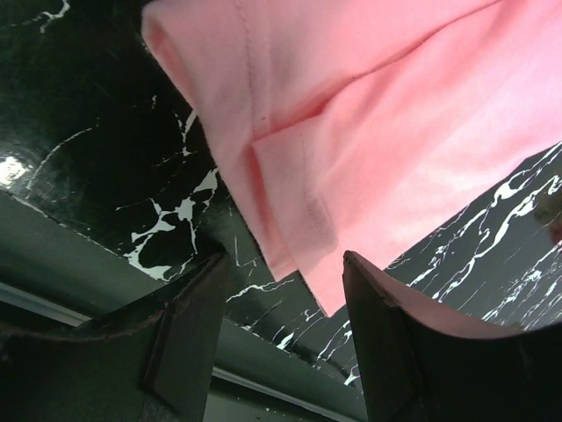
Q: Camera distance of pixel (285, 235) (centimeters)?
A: 14.5 centimeters.
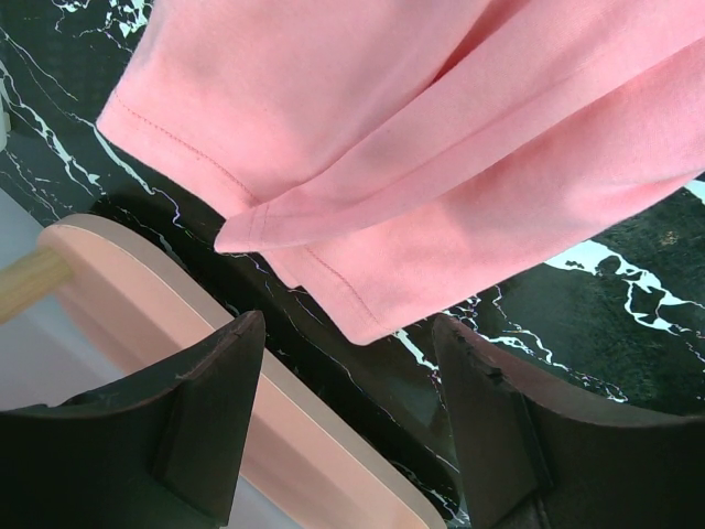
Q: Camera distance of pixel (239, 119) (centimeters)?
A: 18.3 centimeters.
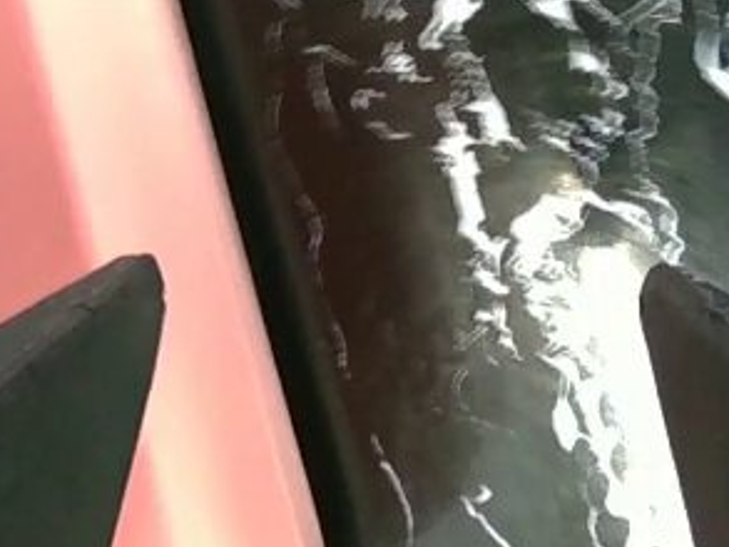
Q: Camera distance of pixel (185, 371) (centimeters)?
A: 35.0 centimeters.
